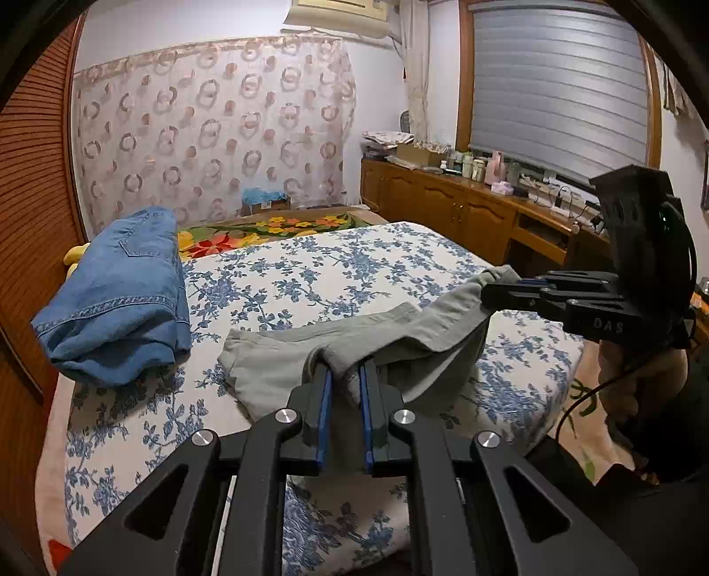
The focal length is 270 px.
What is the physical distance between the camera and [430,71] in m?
1.545

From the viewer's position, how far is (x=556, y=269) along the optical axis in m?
1.087

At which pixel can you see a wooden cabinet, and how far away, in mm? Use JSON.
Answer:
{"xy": [465, 213], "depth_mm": 1433}

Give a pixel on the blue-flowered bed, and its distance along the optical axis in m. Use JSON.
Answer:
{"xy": [337, 275], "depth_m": 0.398}

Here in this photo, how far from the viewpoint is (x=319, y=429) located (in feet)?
0.250

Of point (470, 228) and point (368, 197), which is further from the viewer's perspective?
point (368, 197)

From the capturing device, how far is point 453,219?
1.519 m

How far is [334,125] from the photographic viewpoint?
1.830m

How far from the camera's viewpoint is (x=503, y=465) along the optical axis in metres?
0.054

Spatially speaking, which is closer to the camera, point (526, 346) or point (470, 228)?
point (526, 346)

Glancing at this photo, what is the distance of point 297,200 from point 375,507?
213.8 centimetres

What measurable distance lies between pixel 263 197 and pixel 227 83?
36.81 inches

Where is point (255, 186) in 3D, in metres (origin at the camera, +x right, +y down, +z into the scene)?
(-0.684, -0.842, 1.836)

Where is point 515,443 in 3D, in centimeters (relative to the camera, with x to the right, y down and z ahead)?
(15.3, 13.1, 19.0)

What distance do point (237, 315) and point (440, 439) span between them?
293mm

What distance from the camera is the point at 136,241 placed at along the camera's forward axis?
11.08 inches

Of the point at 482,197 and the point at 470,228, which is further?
the point at 470,228

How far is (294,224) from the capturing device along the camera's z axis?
130.0 centimetres

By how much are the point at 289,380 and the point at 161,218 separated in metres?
0.327
